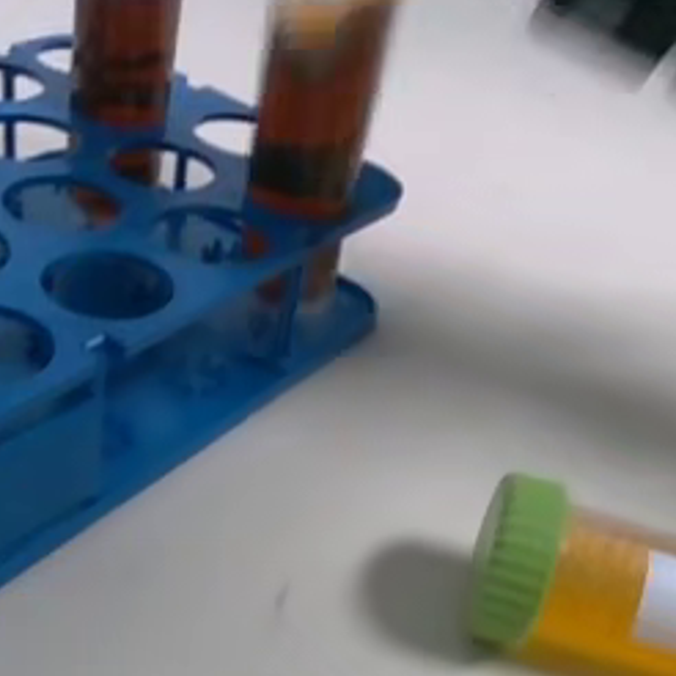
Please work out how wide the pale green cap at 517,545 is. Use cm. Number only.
1.5
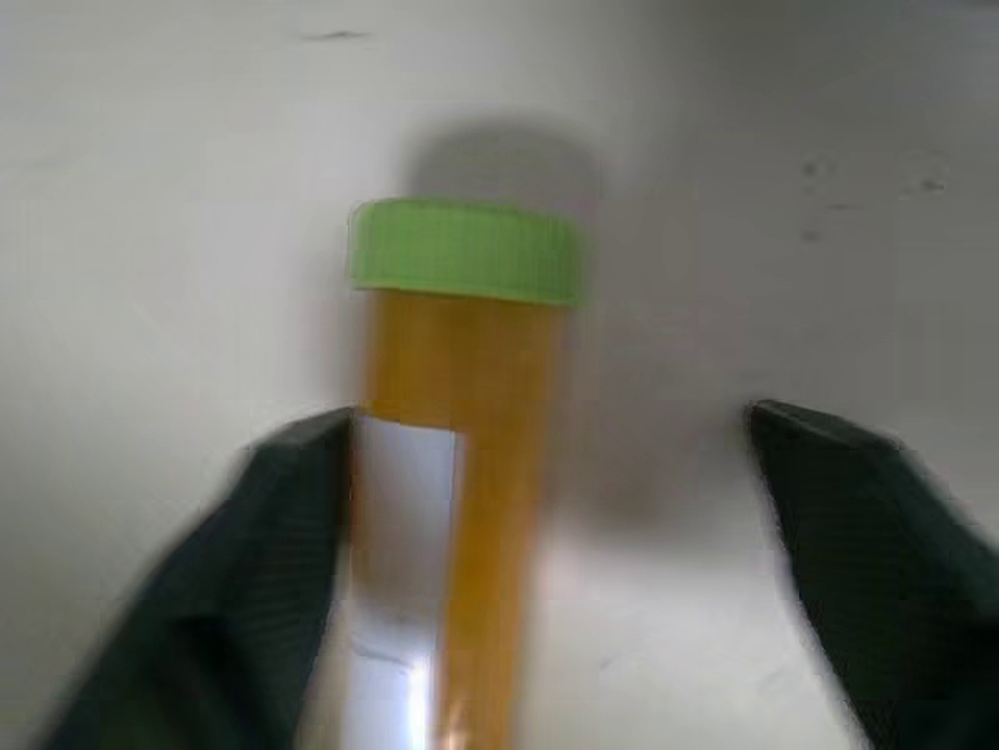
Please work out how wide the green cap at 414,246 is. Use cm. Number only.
1.2
